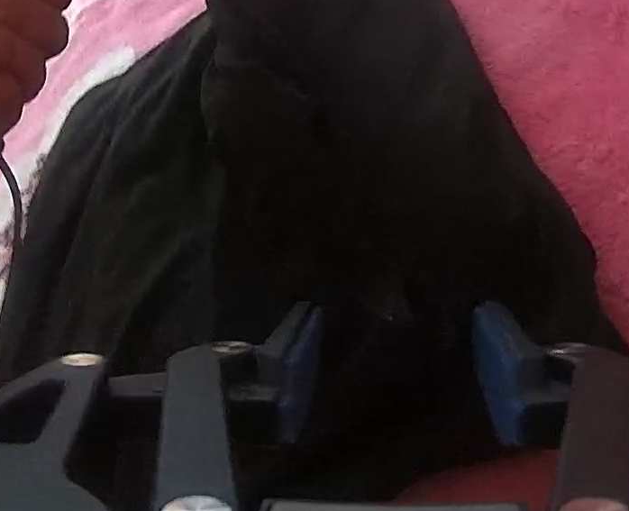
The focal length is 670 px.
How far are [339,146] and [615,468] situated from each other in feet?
0.537

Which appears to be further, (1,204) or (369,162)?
(1,204)

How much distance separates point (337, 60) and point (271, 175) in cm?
5.2

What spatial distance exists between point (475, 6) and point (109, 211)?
18.3 centimetres

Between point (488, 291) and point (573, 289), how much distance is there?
0.022 m

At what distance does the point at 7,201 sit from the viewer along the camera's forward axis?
0.462 metres

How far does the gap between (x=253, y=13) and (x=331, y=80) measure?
0.059 metres

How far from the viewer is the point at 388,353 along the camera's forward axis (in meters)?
0.166

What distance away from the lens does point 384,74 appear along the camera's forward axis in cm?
22.5

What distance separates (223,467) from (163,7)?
1.576 feet

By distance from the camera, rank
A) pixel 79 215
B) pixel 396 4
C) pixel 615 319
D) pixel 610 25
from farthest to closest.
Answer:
pixel 79 215, pixel 396 4, pixel 610 25, pixel 615 319

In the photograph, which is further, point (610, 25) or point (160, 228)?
point (160, 228)

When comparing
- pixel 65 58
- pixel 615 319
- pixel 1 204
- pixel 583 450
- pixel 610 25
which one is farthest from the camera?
pixel 65 58

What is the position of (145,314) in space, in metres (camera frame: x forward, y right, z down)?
(0.241, -0.062, 0.022)

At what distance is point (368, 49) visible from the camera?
238 mm

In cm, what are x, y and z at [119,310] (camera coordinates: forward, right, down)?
(25.4, -7.6, 2.2)

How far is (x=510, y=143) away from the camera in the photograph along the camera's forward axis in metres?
0.186

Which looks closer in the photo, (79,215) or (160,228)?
(160,228)

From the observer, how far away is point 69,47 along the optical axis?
58.4 centimetres

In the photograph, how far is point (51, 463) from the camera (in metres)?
0.070

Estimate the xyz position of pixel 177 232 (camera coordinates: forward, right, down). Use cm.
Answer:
(25.7, -5.3, -0.8)

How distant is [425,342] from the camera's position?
0.163 meters

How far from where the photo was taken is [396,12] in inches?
9.73
